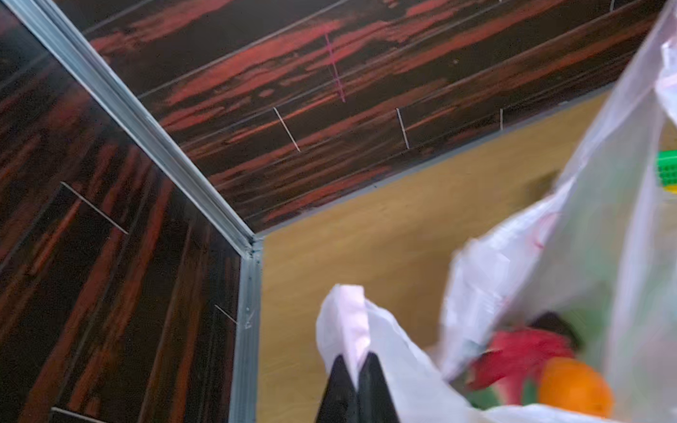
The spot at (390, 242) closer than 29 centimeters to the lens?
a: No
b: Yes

a

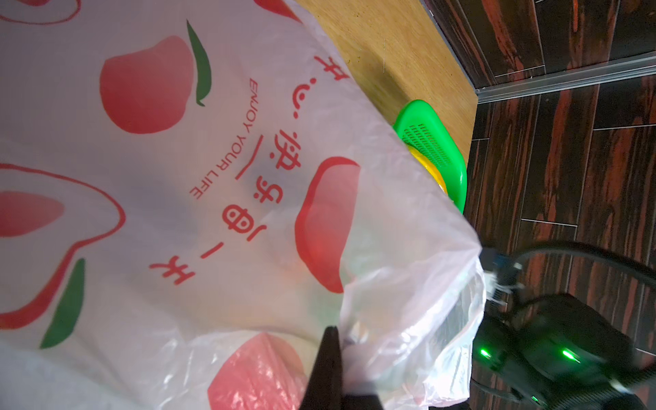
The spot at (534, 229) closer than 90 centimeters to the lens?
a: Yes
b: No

a

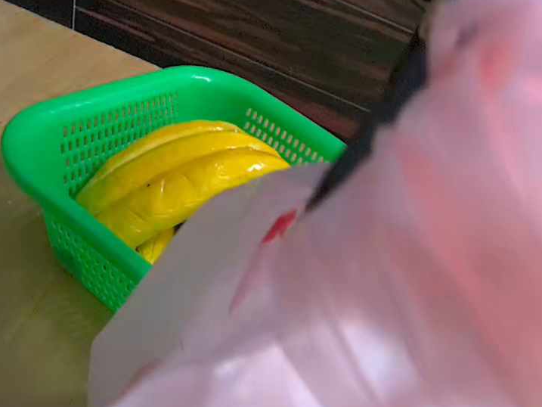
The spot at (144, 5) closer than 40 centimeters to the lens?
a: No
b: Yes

a

